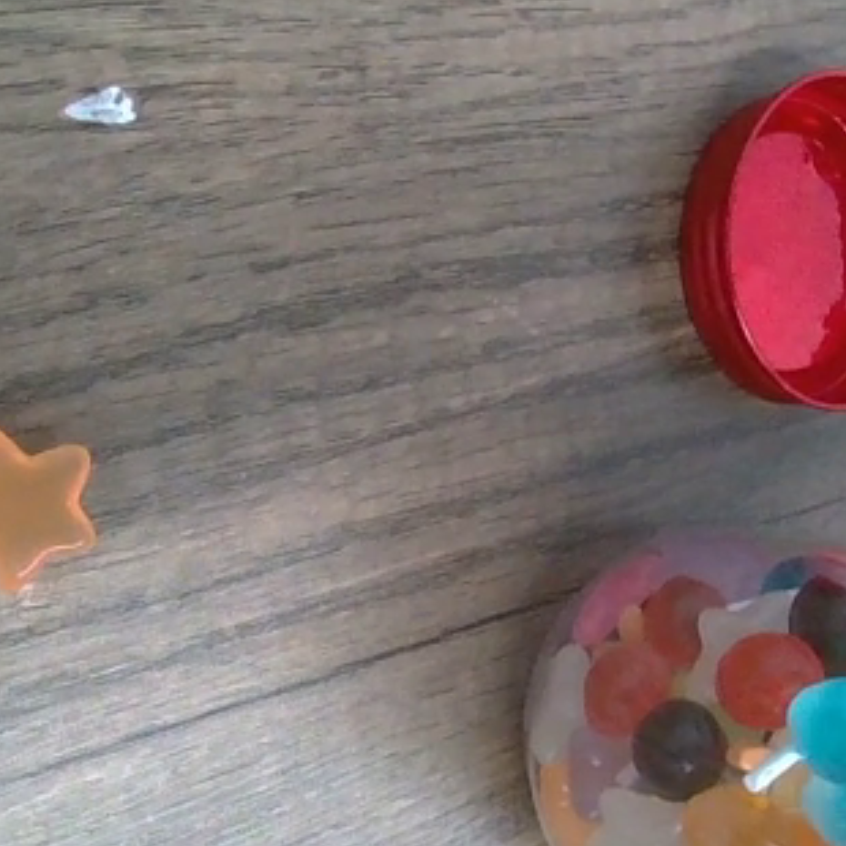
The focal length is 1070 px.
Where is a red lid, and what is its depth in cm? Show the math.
Position in the image: (817, 227)
Opposite edges: (817, 75), (817, 405)
Span in pixels = 405 - 75 = 330 px
Real span ≈ 6.4 cm
Depth = focal length * real span / span in pixels = 1070 * 6.4 / 330 = 20.8 cm
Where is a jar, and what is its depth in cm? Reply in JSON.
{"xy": [708, 754], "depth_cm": 15.8}
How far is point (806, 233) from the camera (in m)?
0.219
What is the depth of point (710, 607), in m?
0.170
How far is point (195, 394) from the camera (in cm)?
16.3
